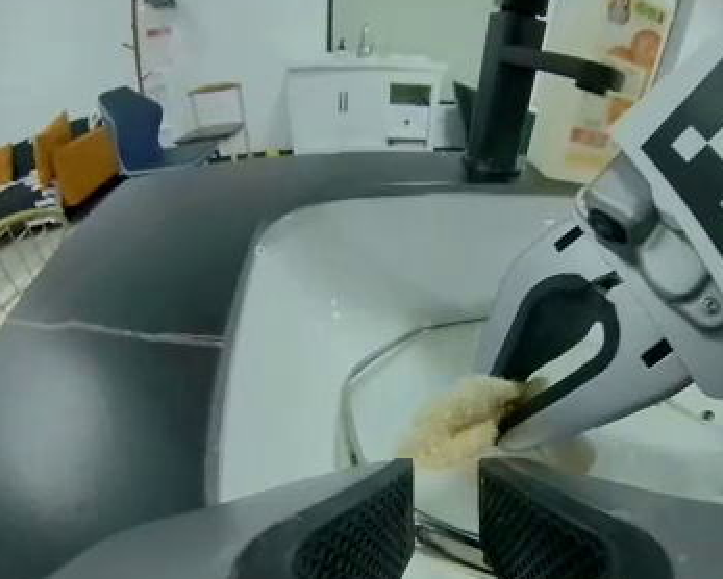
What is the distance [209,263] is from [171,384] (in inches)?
3.40

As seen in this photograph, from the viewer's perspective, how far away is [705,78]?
0.160 ft

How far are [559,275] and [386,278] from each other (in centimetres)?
18.2

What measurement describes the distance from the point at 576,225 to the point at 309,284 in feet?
0.657

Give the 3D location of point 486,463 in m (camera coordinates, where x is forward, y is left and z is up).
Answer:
(0.096, -0.042, -0.062)

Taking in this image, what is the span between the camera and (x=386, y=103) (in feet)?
6.717

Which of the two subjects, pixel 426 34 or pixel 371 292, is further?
pixel 426 34

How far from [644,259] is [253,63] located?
2882 mm

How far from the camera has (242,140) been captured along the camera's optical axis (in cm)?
227.3

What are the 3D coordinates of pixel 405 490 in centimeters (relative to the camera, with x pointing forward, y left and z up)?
(9.6, -1.2, -6.8)

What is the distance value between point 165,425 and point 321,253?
0.181m

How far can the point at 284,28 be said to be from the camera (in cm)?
206.3

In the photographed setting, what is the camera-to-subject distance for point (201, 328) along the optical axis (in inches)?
6.00

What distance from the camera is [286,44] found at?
7.019ft

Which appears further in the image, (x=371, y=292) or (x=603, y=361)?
(x=371, y=292)

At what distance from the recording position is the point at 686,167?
5.9cm

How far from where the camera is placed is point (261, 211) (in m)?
0.241

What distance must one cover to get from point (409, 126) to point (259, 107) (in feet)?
3.970

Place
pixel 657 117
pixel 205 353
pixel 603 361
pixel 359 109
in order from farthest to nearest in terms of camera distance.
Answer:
pixel 359 109 > pixel 205 353 > pixel 603 361 > pixel 657 117

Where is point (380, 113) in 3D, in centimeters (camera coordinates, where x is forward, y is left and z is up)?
(209.0, -8.6, 123.6)

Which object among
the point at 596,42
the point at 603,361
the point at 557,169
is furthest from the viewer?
the point at 557,169

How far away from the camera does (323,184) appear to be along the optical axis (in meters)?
0.275

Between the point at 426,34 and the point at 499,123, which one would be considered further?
the point at 426,34
